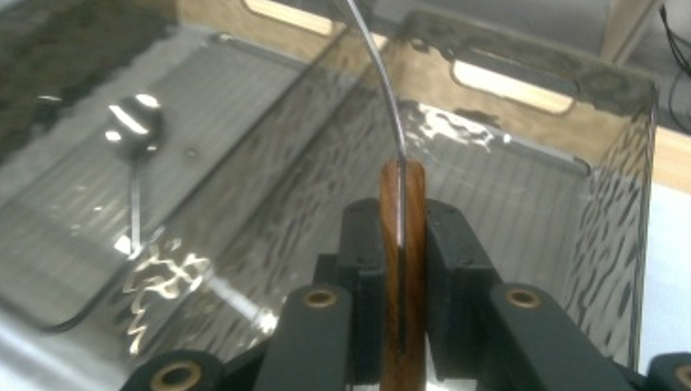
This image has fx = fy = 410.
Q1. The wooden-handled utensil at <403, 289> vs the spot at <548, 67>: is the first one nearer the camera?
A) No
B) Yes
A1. B) Yes

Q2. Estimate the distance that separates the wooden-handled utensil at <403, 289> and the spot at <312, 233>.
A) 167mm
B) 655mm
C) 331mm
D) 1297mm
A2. A) 167mm

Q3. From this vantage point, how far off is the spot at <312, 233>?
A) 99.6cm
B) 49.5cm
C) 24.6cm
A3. C) 24.6cm

